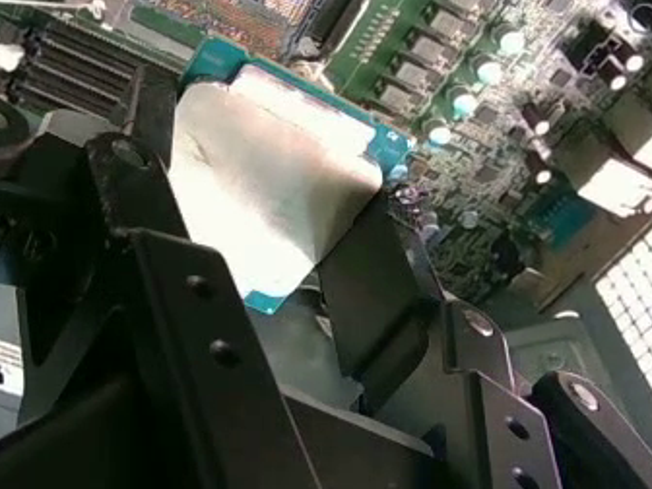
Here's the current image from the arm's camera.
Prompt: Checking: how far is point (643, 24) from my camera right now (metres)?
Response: 0.272 m

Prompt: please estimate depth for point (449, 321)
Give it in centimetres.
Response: 12.2 cm

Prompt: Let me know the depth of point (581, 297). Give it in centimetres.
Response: 30.2 cm

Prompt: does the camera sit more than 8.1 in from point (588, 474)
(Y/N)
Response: N

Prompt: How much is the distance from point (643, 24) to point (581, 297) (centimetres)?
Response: 9.9 cm

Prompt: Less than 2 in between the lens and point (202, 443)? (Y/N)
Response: N

